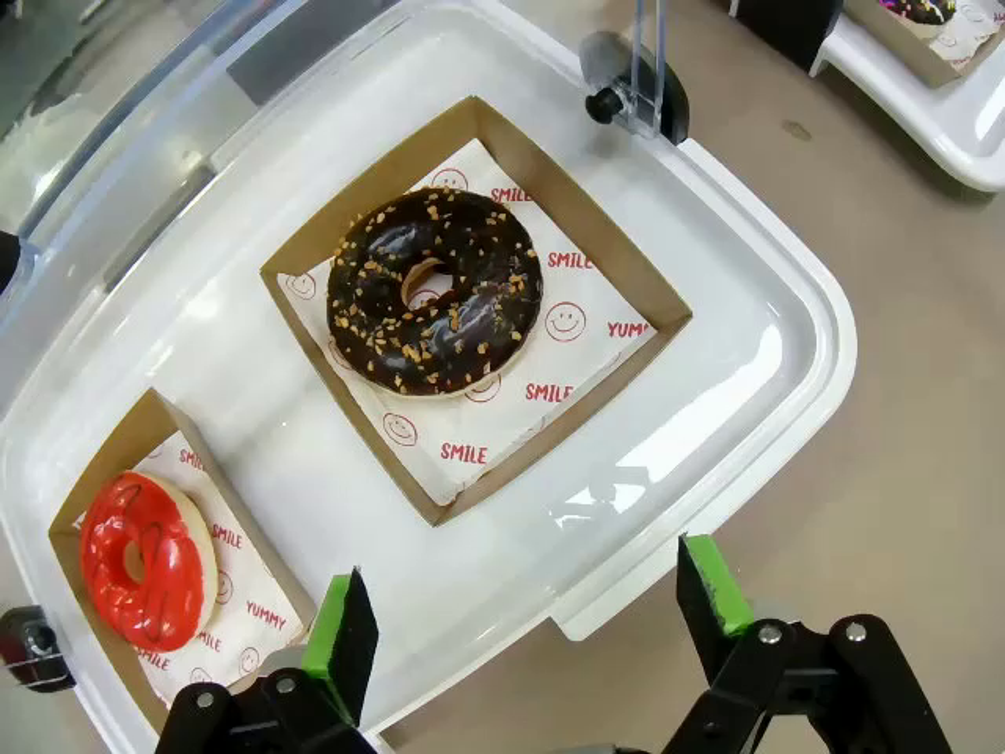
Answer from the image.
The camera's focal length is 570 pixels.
Suppose you stand behind the camera facing the same way. Which shoulder, left or right, is the red-iced donut closer to?
left

Rotate the picture 90 degrees clockwise: which edge, bottom or top, is the red-iced donut now closer to?
top

